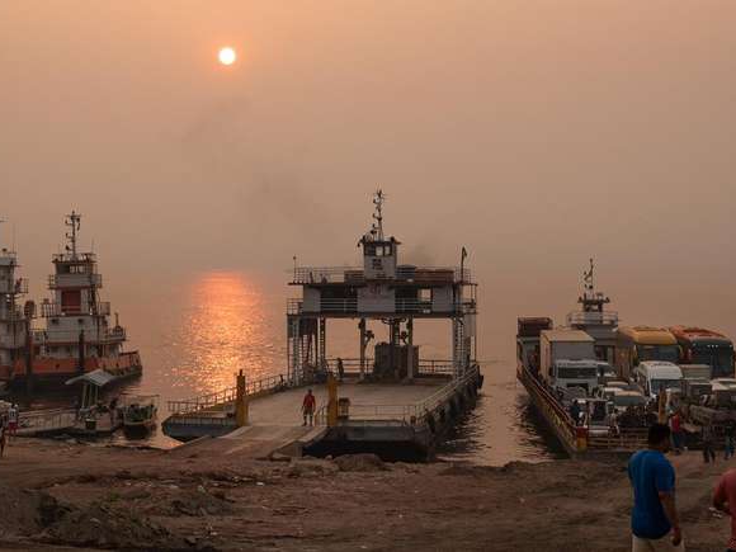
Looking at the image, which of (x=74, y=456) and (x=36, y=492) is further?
(x=74, y=456)

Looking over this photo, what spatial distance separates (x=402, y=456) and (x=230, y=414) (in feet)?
21.3

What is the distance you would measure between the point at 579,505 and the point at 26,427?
3458 cm

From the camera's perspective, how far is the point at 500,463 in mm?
43599

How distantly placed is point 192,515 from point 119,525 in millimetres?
3082

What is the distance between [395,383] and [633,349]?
12.8 m

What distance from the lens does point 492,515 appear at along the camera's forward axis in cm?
2101

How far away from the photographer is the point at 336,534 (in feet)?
61.6

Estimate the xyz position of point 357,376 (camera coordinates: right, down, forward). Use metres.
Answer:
(-0.62, 5.72, 62.85)

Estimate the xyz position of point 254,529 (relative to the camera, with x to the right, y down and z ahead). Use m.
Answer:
(-1.96, 4.38, 18.97)

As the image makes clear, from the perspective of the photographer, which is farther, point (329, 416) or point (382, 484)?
point (329, 416)

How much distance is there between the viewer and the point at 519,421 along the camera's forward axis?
59969 mm

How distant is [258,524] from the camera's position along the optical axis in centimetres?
1947

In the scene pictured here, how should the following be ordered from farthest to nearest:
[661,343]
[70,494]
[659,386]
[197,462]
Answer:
1. [661,343]
2. [659,386]
3. [197,462]
4. [70,494]

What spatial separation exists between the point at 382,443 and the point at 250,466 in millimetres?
11427

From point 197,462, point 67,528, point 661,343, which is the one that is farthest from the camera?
point 661,343

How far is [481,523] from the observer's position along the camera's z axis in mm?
20127

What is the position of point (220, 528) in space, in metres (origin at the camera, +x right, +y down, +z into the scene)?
(-2.55, 4.36, 18.95)

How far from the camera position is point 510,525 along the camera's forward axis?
1972 centimetres

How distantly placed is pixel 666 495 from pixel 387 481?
15.4 m

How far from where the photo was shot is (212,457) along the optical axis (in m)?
30.0

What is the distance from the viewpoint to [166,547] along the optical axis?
16.7 meters

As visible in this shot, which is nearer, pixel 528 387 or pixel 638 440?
pixel 638 440
